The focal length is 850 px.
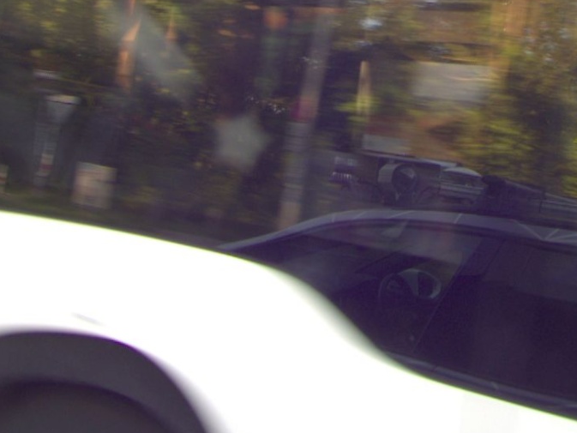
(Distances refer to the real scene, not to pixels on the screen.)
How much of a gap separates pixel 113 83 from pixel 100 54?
0.12 m

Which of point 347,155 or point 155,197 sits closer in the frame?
point 347,155

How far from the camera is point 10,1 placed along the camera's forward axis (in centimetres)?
189

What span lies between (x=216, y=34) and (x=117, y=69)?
406 millimetres

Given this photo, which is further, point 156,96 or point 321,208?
point 156,96

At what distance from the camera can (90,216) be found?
86.5 inches

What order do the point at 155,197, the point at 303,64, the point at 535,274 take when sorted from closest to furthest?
the point at 155,197 → the point at 535,274 → the point at 303,64

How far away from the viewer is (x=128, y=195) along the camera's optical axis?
225 cm

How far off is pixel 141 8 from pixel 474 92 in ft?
2.78

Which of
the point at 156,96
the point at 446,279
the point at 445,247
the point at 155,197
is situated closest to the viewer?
the point at 156,96

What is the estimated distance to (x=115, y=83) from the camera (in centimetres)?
200

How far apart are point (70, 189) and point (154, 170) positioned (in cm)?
25

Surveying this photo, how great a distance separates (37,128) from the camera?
1875mm

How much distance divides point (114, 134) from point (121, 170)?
0.13 m

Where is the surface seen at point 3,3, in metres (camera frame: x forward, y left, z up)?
(1.82, 0.61, 0.44)

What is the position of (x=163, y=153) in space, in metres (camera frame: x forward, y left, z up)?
(2.27, 0.33, 0.16)

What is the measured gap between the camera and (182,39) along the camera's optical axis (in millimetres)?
2233

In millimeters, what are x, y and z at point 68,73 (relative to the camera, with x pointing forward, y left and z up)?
(1905, 491, 309)

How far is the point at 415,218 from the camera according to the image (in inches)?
83.4

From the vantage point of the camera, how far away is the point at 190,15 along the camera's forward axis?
2.24 m

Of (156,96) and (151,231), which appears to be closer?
(156,96)

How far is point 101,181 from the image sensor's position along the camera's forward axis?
2.16m

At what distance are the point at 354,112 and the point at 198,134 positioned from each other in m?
0.86
